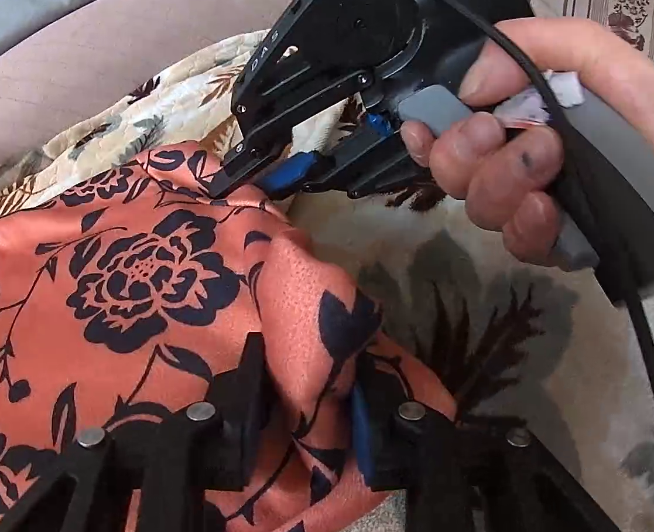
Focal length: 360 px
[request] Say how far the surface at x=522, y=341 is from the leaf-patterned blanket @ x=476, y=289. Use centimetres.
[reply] 3.7
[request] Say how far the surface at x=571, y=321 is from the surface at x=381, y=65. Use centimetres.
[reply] 14.8
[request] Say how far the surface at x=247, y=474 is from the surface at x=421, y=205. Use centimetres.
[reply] 18.2
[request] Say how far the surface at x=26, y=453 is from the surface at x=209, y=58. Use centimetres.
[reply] 51.8
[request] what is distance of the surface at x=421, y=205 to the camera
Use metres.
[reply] 0.212
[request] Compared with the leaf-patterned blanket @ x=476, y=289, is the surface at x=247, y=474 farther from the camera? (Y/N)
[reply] N
